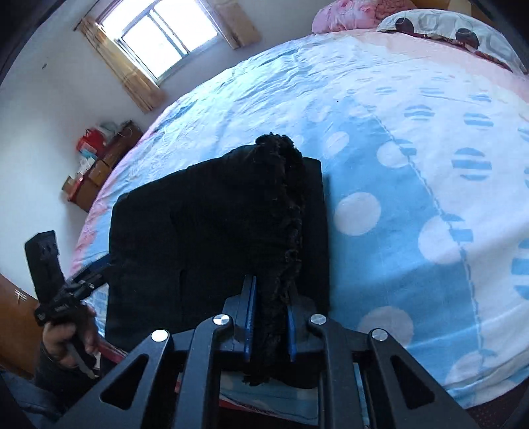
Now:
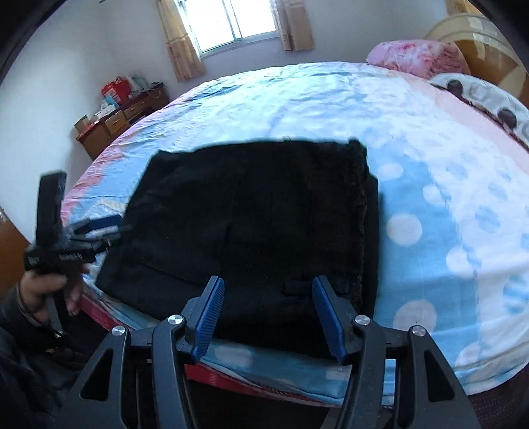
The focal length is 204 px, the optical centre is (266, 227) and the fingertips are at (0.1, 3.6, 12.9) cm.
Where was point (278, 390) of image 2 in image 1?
[262, 410]
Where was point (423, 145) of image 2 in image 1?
[375, 97]
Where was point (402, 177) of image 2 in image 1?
[349, 146]
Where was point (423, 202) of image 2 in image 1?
[380, 169]
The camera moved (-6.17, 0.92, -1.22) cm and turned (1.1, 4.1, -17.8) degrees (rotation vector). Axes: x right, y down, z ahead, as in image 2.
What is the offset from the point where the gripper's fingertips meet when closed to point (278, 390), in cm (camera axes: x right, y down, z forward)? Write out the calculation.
Same point in image 1: (262, 410)
Lens distortion: too large to triangulate
Depth by eye ≈ 11.0 cm
Right of the camera ≈ 0.9 cm
Down from the camera ≈ 11.6 cm
Offset = (right, down, depth) - fingertips = (0.9, 11.6, 11.0) - (0.1, 3.6, 12.9) = (0.8, 8.0, -1.9) cm
Between the fingers? no
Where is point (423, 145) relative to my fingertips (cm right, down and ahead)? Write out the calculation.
Same point in image 1: (375, 97)
Lens distortion: too large to triangulate
Depth by eye ≈ 19.5 cm
Right of the camera ≈ 21.1 cm
Down from the camera ≈ -11.1 cm
Offset = (right, down, depth) - fingertips = (21.1, -11.1, 19.5) - (0.1, 3.6, 12.9) = (21.0, -14.7, 6.6) cm
Between the fingers? no
